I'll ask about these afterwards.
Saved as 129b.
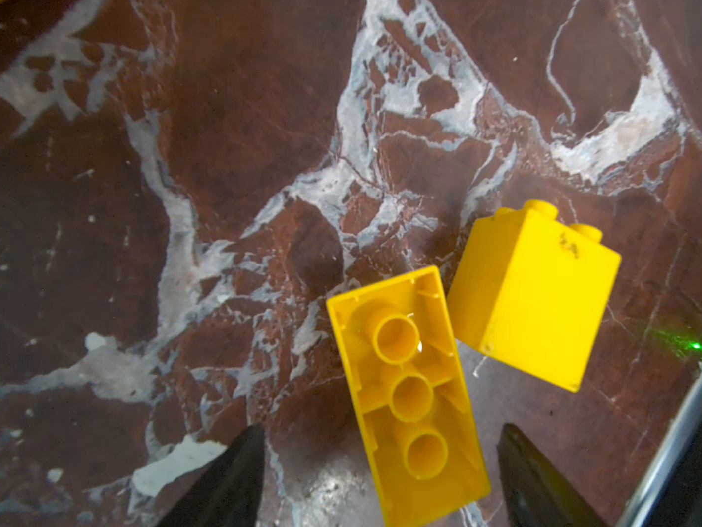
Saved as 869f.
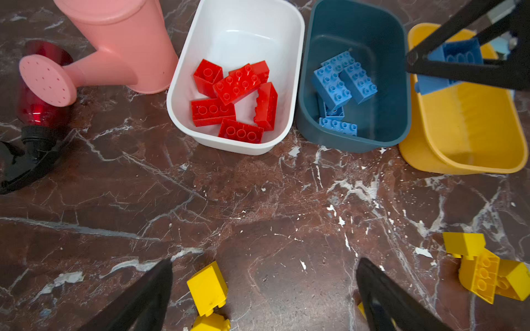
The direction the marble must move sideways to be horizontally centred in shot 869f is right.
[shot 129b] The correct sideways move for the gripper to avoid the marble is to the right.
